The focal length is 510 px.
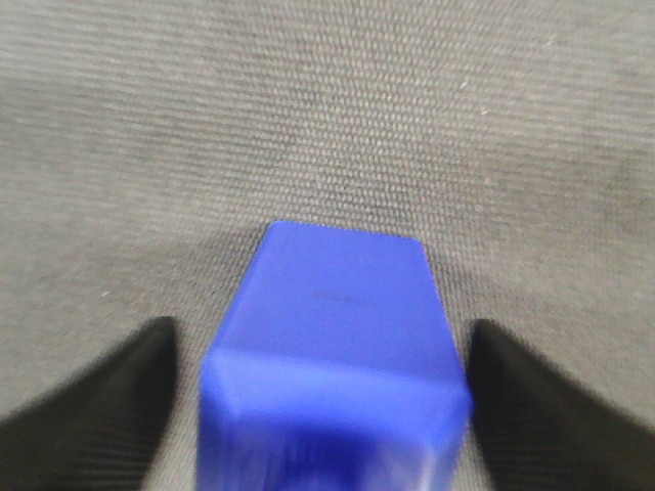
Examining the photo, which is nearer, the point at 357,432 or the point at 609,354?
the point at 357,432

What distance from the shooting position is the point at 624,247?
150mm

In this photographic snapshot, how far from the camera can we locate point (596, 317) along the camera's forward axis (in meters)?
0.16

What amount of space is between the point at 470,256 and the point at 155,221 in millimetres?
98

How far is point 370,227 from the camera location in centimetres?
15.4

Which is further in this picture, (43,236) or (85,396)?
(43,236)

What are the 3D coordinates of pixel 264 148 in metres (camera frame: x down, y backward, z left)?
(-0.023, -0.149, 0.019)

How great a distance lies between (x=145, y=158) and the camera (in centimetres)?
15.2

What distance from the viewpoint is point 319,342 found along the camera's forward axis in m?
0.09

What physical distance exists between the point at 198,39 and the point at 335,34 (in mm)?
38

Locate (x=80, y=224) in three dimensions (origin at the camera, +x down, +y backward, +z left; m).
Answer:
(-0.001, -0.161, 0.078)

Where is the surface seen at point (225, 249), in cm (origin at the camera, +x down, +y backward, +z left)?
(0.7, -16.0, 3.2)

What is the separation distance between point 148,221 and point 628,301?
0.15 metres

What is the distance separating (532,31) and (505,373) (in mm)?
91

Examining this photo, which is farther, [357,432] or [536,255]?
[536,255]

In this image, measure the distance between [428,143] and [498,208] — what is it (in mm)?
29

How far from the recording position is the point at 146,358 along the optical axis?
9.4 centimetres

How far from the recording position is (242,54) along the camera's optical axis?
0.14m

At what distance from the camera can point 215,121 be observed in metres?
0.15

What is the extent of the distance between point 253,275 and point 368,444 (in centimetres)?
4.4

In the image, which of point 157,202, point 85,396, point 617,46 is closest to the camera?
point 85,396

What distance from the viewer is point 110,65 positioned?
14.5 cm

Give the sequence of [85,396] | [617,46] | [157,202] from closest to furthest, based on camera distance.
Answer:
[85,396] → [617,46] → [157,202]
